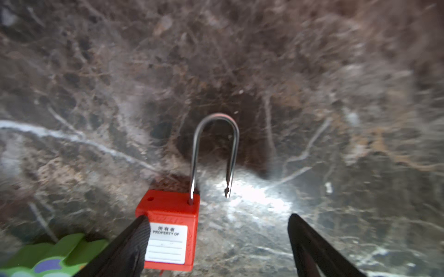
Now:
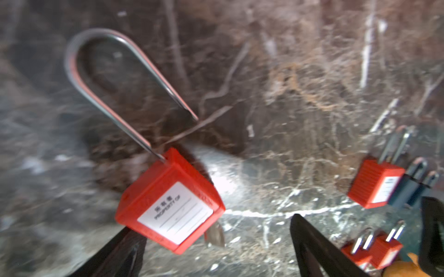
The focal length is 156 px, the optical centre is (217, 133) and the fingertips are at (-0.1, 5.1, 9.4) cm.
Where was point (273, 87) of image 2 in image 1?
[354, 150]
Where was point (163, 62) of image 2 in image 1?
[258, 138]
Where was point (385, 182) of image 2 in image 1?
out of view
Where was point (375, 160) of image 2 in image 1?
out of view
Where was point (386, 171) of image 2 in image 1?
out of view
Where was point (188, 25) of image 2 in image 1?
[279, 112]
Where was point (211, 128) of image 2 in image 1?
[290, 183]
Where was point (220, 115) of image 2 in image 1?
[300, 173]
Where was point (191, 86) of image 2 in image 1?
[277, 153]
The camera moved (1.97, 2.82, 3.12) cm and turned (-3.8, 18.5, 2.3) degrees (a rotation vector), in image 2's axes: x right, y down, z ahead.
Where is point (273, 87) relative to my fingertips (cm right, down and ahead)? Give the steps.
Match in image 1: (354, 150)
Lens distortion: small, but non-square pixels can throw off triangulation
Depth ≈ 10.2 cm
Right of the camera ≈ 3.7 cm
Down from the camera ≈ -2.8 cm
Offset = (right, down, depth) − fingertips = (3.7, -2.8, 10.2) − (-0.1, 5.1, 9.4) = (3.8, -7.9, 0.8) cm
Between the fingers? no
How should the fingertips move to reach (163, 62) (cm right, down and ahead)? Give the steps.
Match in image 1: (258, 138)
Lens distortion: small
Without the rotation = (258, 138) rotated by (3.8, -18.5, -2.3) degrees = (207, 127)
Shift in y = 127 − 62 = 65 px
Pixels from centre = 127 − 133 = -6 px
Depth = (focal length × move down − pixels from centre × move ahead) ÷ shift = (156 × 2.82 − (-6) × 3.12) ÷ 65 = (439.92 − (-18.72)) ÷ 65 = 458.64 ÷ 65 = 7.1 cm
Right of the camera ≈ -2.4 cm
Down from the camera ≈ -3.0 cm
Offset = (right, down, depth) − fingertips = (-2.4, -3.0, 7.1) − (-0.1, 5.1, 9.4) = (-2.3, -8.1, -2.3) cm
Between the fingers? no
